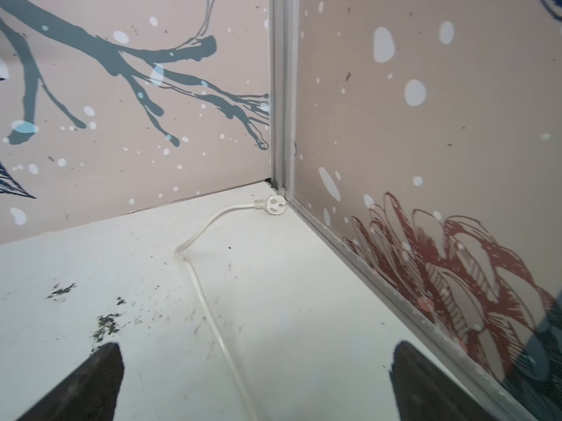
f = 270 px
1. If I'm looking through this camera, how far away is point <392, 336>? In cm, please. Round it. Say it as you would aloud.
Twenty-eight centimetres
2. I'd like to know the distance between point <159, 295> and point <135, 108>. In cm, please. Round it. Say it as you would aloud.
Twenty-eight centimetres
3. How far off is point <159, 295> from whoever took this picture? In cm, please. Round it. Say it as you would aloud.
Thirty-one centimetres
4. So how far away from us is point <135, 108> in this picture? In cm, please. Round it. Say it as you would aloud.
Forty-one centimetres
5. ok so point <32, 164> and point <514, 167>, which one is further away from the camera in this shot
Point <32, 164>
